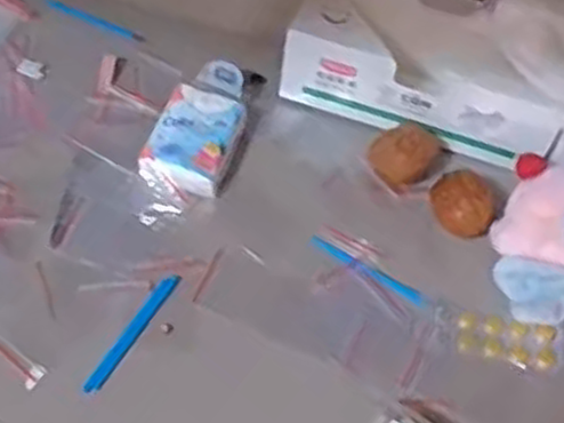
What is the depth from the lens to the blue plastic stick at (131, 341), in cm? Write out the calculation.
Opposite edges: (175, 274), (87, 393)
True size across the view: about 8.0 cm
Size in the image = sqrt((175 - 87)^2 + (393 - 274)^2) = 148 px
Focal length: about 840 px
Depth = focal length * true size / size in the image = 840 * 8.0 / 148 = 45.4 cm
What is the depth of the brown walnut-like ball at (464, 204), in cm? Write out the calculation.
Opposite edges: (428, 200), (501, 200)
True size across the view: about 4.3 cm
Size in the image = 501 - 428 = 73 px
Depth = focal length * true size / size in the image = 840 * 4.3 / 73 = 49.5 cm
